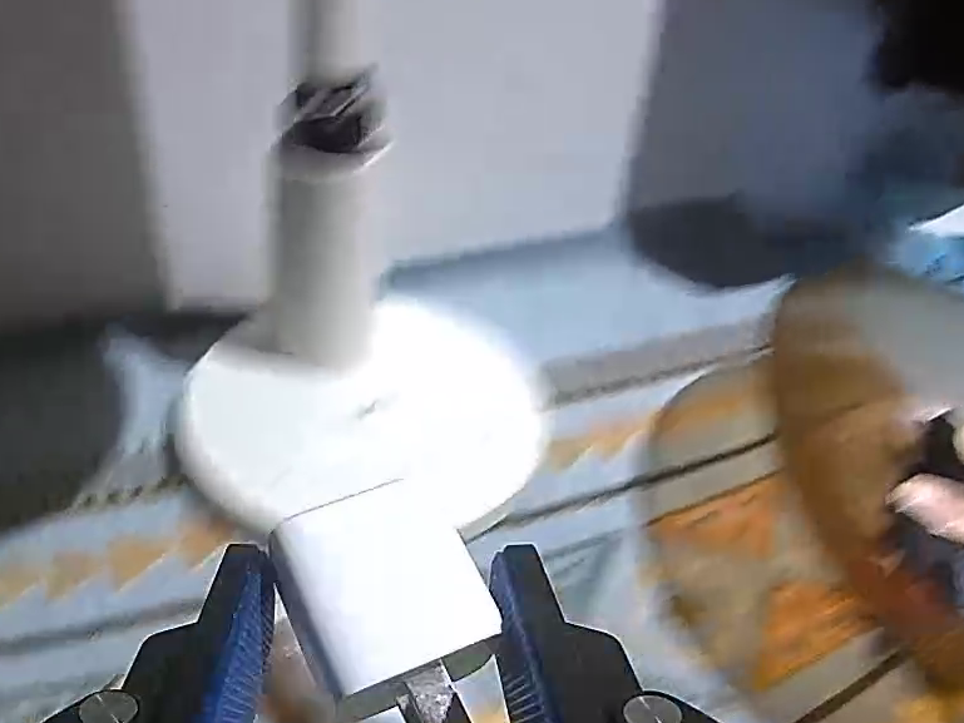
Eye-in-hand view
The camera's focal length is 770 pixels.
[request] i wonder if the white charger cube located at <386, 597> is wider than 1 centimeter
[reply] yes
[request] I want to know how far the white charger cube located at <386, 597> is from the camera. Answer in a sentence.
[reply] The white charger cube located at <386, 597> lies at roughly 10.4 centimeters from the camera.
